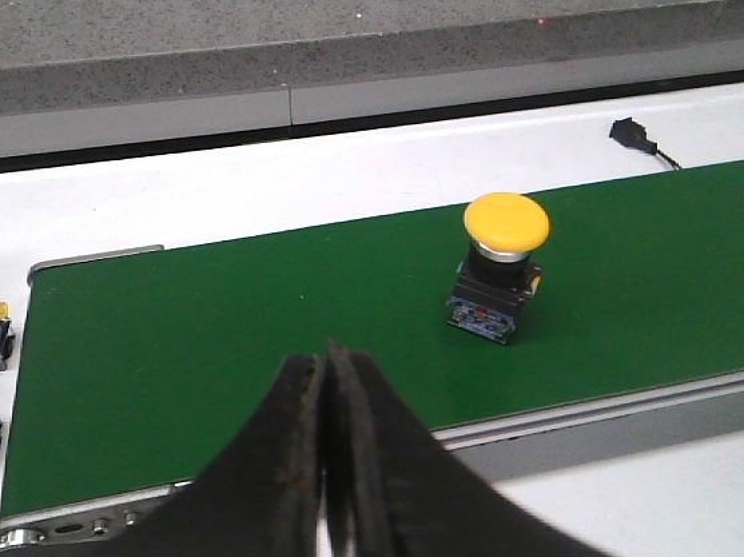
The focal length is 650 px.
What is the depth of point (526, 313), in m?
0.358
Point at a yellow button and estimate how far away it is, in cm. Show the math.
Location: (509, 222)
Endpoints: (464, 222), (548, 222)
Span in the image = 548 - 464 = 84 px
Real span: about 3.8 cm
Distance = focal length * real span / span in the image = 650 * 3.8 / 84 = 29.4 cm
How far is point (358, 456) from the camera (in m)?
0.085
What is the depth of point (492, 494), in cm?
7.1
